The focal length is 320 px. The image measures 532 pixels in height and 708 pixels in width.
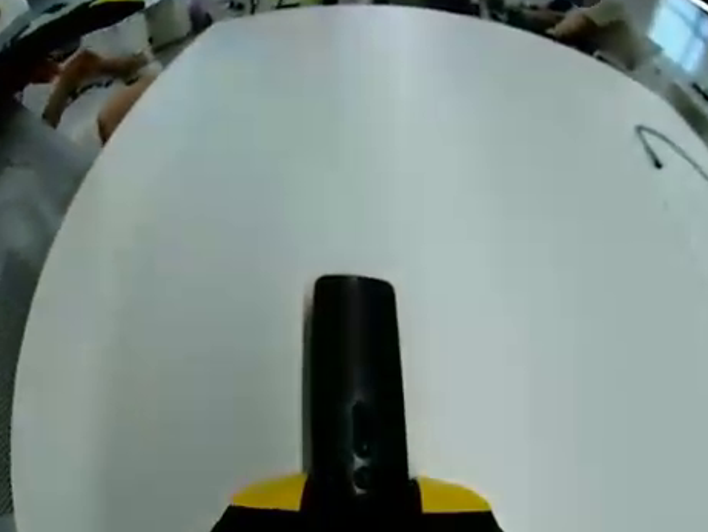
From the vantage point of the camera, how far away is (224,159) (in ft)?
0.715

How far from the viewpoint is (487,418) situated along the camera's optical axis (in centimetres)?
12.6

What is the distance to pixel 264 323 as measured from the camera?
151mm

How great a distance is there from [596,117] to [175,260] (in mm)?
466

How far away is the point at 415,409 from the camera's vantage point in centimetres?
12.9

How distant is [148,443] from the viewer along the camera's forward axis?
11.7cm

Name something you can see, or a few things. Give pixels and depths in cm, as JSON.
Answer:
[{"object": "white table", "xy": [510, 232], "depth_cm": 18.2}, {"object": "long black plastic remote control", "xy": [357, 440], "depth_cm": 10.1}]

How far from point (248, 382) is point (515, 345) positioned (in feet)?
0.428

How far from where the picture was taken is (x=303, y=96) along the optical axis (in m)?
0.265

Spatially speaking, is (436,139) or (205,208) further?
(436,139)

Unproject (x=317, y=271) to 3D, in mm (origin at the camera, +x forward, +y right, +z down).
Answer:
(166, -19, 3)

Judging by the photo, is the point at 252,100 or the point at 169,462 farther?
the point at 252,100

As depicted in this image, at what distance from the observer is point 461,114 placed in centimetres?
25.2

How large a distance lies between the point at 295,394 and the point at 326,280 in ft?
0.170

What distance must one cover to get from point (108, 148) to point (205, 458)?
313 mm

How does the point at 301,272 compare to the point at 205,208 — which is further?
the point at 205,208

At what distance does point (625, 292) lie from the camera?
0.163 meters

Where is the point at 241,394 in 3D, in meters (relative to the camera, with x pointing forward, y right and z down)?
(0.132, -0.051, 0.056)
